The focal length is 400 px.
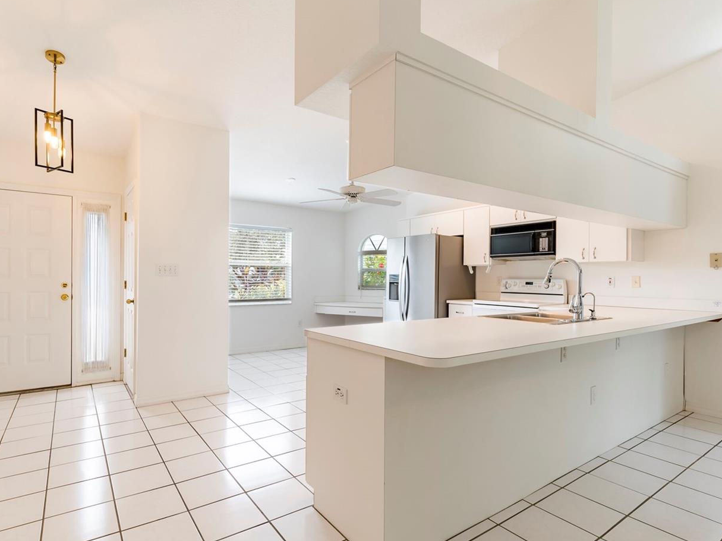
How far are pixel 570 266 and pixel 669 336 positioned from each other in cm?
102

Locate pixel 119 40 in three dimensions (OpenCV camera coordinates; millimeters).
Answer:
(-1497, -1415, 2354)

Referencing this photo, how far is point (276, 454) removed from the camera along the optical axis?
8.37ft

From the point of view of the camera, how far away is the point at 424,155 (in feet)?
5.26

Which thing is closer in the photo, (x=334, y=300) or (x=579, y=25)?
(x=579, y=25)

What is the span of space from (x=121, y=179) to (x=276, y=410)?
3.17m

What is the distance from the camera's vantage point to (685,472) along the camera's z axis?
2.53 m

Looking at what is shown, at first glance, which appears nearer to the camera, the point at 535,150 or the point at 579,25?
the point at 535,150

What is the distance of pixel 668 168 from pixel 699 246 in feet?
2.51

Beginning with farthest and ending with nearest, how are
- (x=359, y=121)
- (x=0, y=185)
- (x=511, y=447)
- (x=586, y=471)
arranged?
(x=0, y=185), (x=586, y=471), (x=511, y=447), (x=359, y=121)

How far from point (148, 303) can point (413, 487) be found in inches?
110

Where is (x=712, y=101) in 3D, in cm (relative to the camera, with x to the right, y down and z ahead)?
(283, -138, 363)

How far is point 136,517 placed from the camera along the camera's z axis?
5.82 ft

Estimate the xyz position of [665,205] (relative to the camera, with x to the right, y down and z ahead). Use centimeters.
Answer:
(231, -50, 336)

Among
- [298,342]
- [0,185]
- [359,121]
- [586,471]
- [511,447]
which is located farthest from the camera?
[298,342]

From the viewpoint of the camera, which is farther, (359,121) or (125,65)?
(125,65)

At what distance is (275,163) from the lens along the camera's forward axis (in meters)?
4.73

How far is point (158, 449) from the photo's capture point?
253 centimetres

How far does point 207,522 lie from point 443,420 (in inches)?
46.6

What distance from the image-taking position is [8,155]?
372 cm

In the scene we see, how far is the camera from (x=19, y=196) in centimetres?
372

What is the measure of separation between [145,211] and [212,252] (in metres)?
0.70

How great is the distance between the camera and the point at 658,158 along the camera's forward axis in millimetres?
3221
